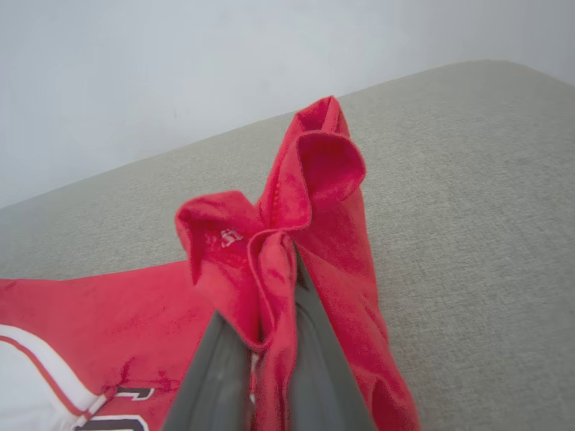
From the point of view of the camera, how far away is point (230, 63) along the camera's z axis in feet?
1.722

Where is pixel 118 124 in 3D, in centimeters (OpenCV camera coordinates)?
(-32.8, -17.7, 57.7)

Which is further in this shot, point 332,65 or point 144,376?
point 332,65

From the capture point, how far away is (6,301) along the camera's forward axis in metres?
0.222

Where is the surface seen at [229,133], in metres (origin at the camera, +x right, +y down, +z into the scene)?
(-0.077, -0.109, 0.401)

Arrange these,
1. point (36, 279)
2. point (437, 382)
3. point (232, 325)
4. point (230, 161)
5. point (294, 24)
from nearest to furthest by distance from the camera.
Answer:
point (232, 325), point (437, 382), point (36, 279), point (230, 161), point (294, 24)

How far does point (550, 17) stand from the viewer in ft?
1.644

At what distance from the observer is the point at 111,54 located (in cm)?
50.5

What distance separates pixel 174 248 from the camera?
234 mm

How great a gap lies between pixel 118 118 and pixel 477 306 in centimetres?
63.9

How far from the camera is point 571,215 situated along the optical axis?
17.3 centimetres

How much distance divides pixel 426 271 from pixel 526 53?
58.9cm

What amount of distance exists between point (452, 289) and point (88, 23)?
2.051 feet

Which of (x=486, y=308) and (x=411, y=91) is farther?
(x=411, y=91)

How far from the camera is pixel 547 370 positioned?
0.124 m

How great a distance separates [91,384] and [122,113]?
537 millimetres

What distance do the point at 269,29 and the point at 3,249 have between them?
0.485 meters

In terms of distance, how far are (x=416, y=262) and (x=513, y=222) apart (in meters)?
0.065

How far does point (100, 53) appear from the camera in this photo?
1.655ft

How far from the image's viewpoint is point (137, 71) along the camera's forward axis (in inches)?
20.60

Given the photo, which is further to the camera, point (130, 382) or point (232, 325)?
point (130, 382)

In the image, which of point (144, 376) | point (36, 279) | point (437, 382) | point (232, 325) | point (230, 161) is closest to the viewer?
point (232, 325)

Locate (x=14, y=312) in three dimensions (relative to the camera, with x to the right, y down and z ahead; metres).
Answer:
(-0.212, 0.075, 0.213)
